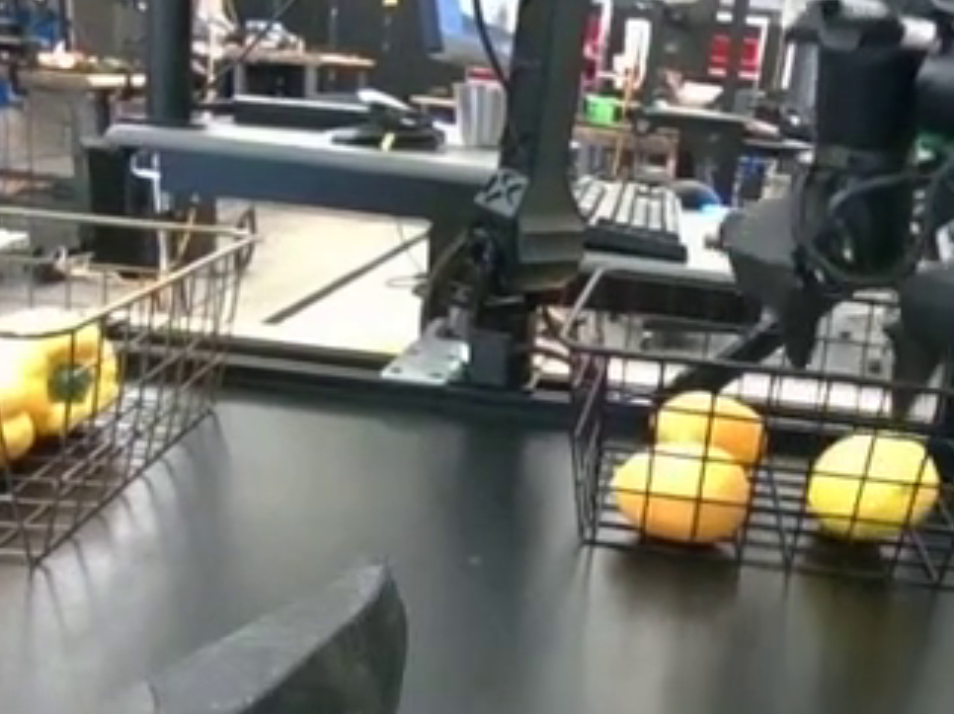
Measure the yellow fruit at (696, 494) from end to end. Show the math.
Actual size ~ 7.5 cm
Endpoints: (617, 494), (748, 494)
Apparent size = 748 - 617 = 131 px
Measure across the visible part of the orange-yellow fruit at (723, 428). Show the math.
Actual size ~ 7.0 cm
Endpoints: (657, 410), (763, 439)
Apparent size = sqrt((763 - 657)**2 + (439 - 410)**2) = 110 px
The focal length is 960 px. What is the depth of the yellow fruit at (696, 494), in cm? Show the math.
Depth = focal length * actual size / apparent size = 960 * 7.5 / 131 = 55.0 cm
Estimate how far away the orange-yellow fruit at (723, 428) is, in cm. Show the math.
Depth = focal length * actual size / apparent size = 960 * 7.0 / 110 = 61.1 cm
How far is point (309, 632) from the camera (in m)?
0.084
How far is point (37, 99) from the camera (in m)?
4.416
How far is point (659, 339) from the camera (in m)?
0.982
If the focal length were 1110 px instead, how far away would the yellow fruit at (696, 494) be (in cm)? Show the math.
Depth = focal length * actual size / apparent size = 1110 * 7.5 / 131 = 63.5 cm
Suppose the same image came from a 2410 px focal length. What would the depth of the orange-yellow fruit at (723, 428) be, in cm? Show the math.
Depth = focal length * actual size / apparent size = 2410 * 7.0 / 110 = 153.4 cm
